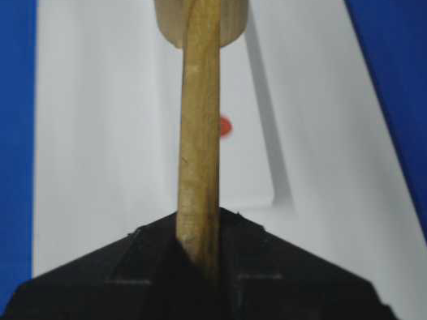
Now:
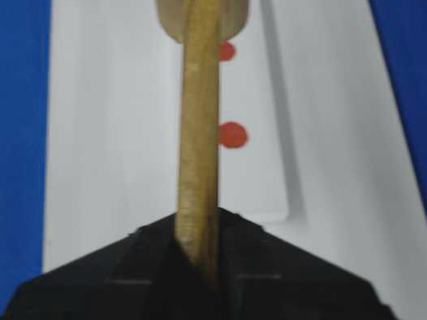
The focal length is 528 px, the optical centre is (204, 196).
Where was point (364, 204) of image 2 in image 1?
[349, 190]
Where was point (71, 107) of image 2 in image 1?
[60, 107]
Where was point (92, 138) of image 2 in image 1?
[80, 135]
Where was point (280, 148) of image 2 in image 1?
[264, 138]
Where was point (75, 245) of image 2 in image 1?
[64, 238]
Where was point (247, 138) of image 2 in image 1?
[230, 128]
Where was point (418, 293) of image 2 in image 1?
[406, 274]
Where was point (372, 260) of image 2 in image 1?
[359, 243]
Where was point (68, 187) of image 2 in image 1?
[57, 182]
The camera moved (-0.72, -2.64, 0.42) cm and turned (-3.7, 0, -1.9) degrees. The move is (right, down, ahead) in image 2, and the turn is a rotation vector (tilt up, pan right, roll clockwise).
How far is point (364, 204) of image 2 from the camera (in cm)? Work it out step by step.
Match in image 1: (349, 190)
Lens distortion: small
Without the rotation = (349, 190) rotated by (3.7, 0, 1.9) degrees = (350, 161)
Parallax in y = 161 - 204 = -43 px
Pixels from centre = 161 - 196 = -35 px
Depth = (focal length · move down - pixels from centre · move ahead) / parallax = (528 · (-2.64) - (-35) · 0.42) / (-43) = (-1393.92 - (-14.7)) / (-43) = -1379.22 / (-43) = 32.1 cm
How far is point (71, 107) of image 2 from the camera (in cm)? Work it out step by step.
Match in image 1: (60, 107)
Lens distortion: small
Without the rotation = (60, 107) rotated by (3.7, 0, 1.9) degrees = (62, 67)
Parallax in y = 67 - 107 = -40 px
Pixels from centre = 67 - 196 = -129 px
Depth = (focal length · move down - pixels from centre · move ahead) / parallax = (528 · (-2.64) - (-129) · 0.42) / (-40) = (-1393.92 - (-54.18)) / (-40) = -1339.74 / (-40) = 33.5 cm
